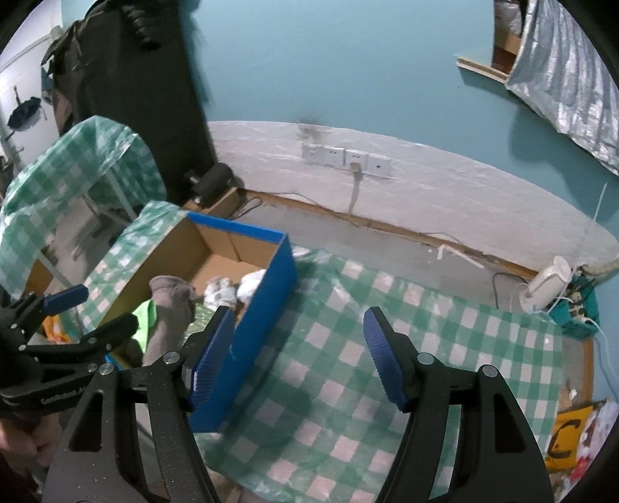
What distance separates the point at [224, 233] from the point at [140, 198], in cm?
approximately 45.2 centimetres
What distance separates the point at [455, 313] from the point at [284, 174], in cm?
approximately 87.1 centimetres
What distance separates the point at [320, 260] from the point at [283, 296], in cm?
approximately 9.6 centimetres
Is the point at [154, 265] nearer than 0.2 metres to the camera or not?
no
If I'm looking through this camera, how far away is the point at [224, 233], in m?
approximately 0.417 metres
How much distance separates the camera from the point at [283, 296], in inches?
approximately 15.2 inches
